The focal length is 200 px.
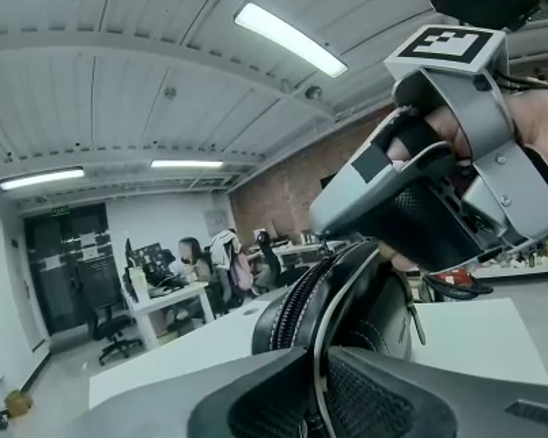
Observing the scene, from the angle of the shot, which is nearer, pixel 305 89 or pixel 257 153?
pixel 305 89

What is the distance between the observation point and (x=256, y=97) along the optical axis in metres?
2.66

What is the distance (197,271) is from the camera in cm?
201.8

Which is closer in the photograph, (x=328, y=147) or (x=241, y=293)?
(x=241, y=293)

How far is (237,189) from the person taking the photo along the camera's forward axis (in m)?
5.42

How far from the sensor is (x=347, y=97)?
2864 mm

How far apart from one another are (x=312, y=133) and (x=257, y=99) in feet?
4.07

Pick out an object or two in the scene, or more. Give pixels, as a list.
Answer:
- bag (343, 294)

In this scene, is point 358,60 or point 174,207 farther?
point 174,207

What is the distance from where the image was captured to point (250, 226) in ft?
16.83

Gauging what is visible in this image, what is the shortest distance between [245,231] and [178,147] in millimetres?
2578

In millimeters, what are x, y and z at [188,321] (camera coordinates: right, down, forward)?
(-879, 980, 1857)

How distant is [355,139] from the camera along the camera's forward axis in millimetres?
2986

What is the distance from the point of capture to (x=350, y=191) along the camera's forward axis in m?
0.12

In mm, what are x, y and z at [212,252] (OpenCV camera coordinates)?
(-685, 358, 2275)

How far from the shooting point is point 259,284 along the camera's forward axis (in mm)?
3853

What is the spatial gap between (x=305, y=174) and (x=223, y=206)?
245.5cm

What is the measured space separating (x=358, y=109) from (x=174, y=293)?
3285mm
